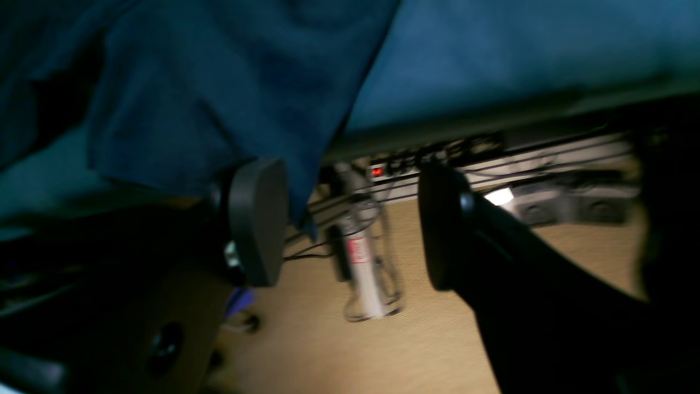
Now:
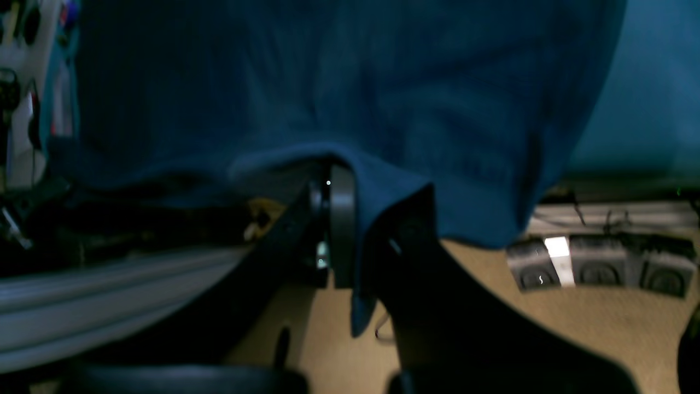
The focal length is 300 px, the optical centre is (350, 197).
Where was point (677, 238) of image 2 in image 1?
[605, 170]
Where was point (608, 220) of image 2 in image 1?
[540, 164]
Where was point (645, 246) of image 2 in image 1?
[576, 183]
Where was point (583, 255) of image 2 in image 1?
[523, 200]
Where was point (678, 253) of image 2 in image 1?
[610, 183]
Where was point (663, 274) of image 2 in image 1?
[597, 206]
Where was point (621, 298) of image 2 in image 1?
[558, 235]
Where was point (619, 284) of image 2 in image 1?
[555, 222]
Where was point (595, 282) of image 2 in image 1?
[538, 224]
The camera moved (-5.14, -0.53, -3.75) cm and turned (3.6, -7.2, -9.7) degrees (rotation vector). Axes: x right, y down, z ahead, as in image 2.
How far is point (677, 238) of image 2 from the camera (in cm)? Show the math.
Match in image 1: (605, 170)
Lens distortion: too large to triangulate
Depth ≈ 60.1 cm
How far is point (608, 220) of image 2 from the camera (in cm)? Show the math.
Match in image 1: (540, 164)
Lens distortion: small
Corrected for the turn = (540, 164) rotated by (-3.6, 7.2, 9.7) degrees = (599, 220)
Disparity in x = 599 - 608 = -9 px, too small to triangulate
Depth ≈ 65.6 cm
